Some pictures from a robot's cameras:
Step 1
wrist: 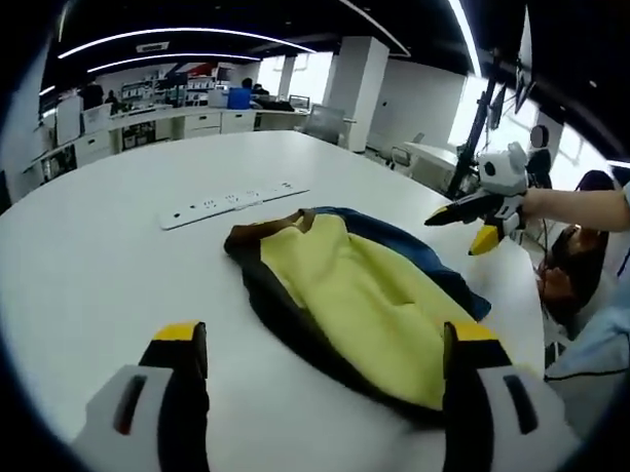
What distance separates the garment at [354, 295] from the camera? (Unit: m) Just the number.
0.227
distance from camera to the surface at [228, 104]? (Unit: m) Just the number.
1.960
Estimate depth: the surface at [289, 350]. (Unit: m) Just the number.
0.172
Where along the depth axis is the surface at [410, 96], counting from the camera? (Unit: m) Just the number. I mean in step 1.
3.669
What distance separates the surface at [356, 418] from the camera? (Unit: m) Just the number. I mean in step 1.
0.125
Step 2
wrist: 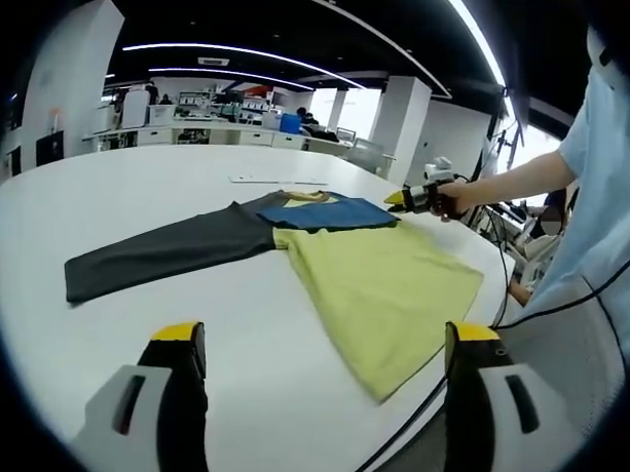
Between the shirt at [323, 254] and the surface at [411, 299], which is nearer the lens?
surface at [411, 299]
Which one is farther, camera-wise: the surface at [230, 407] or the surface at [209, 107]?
surface at [209, 107]
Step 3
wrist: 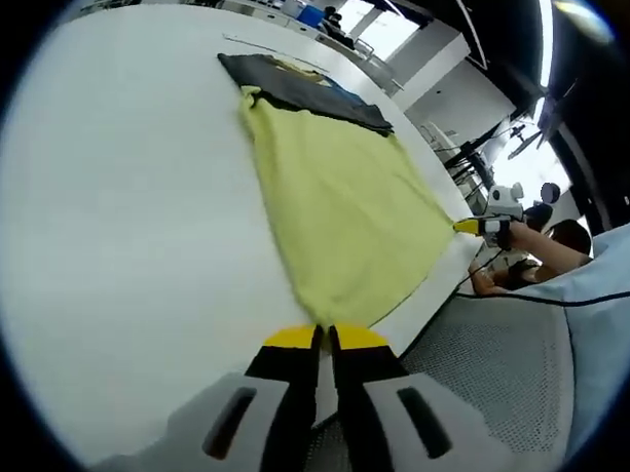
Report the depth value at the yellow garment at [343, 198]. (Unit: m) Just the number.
0.195
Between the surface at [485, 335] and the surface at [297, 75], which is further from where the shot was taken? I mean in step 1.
surface at [297, 75]
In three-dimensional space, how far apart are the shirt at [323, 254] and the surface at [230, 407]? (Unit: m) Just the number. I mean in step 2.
0.227
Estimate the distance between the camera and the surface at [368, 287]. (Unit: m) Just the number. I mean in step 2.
0.267
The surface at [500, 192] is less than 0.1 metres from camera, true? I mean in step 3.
no
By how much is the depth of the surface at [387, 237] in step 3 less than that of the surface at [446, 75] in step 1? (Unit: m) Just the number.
2.756
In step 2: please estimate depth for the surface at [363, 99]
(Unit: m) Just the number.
5.110
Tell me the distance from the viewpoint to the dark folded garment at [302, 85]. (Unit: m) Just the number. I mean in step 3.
0.276
